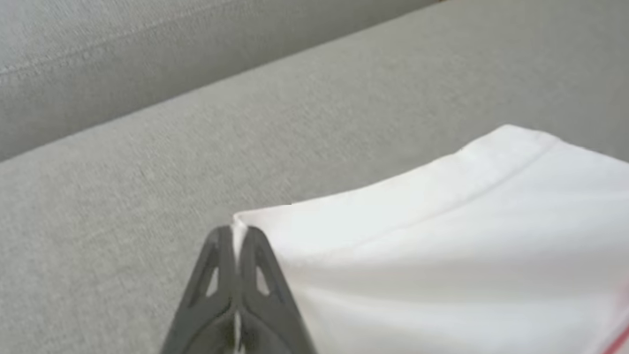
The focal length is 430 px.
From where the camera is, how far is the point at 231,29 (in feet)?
1.280

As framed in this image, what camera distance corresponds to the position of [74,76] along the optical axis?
0.325 m

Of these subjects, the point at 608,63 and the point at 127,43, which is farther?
the point at 127,43

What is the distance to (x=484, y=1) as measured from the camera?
362mm

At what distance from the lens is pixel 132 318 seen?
0.159 metres

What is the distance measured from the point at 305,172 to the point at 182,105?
0.102 metres

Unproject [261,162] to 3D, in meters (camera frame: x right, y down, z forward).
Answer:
(-0.027, -0.007, 0.221)

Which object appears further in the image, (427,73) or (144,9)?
(144,9)

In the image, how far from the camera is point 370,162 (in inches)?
8.80

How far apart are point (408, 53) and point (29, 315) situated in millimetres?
266

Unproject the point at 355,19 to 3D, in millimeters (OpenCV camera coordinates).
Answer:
(40, -161, 468)

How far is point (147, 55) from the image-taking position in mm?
354

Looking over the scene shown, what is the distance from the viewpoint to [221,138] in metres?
0.235

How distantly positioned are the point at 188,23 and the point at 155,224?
9.45 inches

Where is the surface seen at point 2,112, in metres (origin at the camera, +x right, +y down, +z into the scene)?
(-0.246, -0.053, 0.307)

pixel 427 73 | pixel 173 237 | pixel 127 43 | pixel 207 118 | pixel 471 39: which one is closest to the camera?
pixel 173 237

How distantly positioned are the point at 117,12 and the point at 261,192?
0.243 meters

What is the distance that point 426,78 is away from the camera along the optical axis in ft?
0.915

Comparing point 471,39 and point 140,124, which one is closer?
point 140,124

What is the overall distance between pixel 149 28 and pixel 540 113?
29.0cm

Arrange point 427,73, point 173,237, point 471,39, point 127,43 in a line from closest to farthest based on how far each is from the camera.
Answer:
point 173,237 → point 427,73 → point 471,39 → point 127,43

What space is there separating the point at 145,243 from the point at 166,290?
0.027 m

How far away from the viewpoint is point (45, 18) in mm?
323
